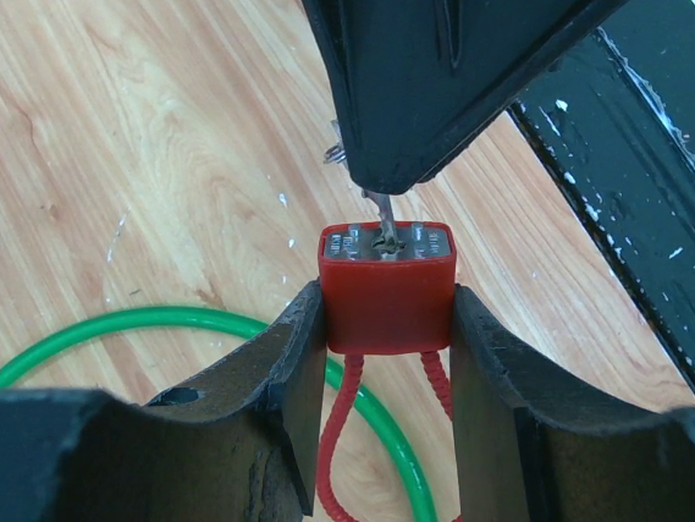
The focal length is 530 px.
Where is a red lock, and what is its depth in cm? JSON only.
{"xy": [389, 286], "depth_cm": 12.5}
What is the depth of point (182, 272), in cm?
30.9
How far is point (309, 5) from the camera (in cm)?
8.7
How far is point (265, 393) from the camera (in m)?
0.076
